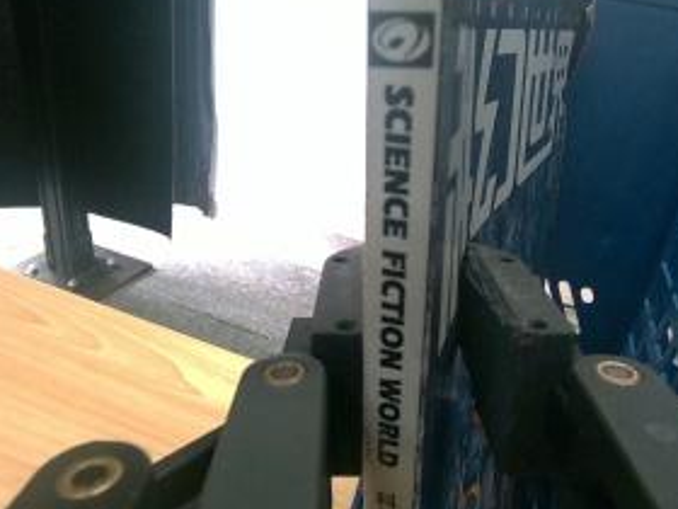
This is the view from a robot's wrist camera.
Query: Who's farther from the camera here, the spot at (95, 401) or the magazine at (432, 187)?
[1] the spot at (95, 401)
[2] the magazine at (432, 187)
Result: [1]
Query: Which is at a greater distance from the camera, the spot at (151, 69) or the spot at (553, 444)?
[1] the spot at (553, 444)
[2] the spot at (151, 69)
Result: [2]
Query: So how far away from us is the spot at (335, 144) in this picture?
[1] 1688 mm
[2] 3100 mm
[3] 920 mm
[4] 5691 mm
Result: [1]
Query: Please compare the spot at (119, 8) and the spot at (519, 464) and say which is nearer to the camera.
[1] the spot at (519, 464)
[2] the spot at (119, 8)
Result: [1]
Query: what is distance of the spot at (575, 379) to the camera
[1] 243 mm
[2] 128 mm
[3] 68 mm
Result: [3]
